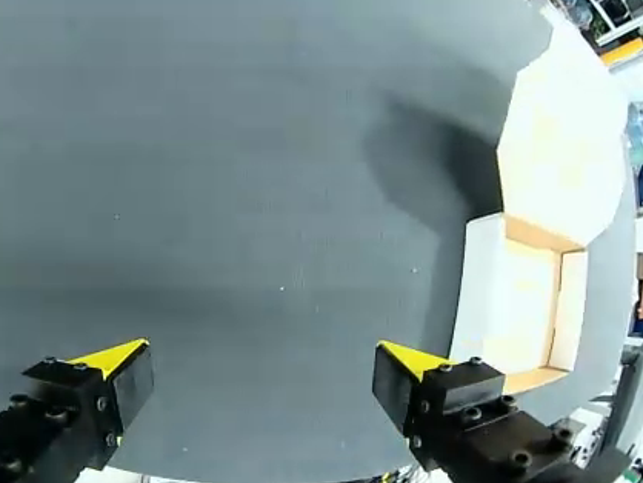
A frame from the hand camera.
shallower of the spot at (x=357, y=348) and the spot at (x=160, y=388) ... the spot at (x=160, y=388)
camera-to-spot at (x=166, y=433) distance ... 17 cm
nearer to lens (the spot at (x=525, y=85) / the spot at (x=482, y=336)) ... the spot at (x=525, y=85)
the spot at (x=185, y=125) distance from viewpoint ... 18 cm
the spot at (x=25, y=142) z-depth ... 14 cm
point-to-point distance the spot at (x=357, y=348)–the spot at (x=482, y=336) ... 10 cm
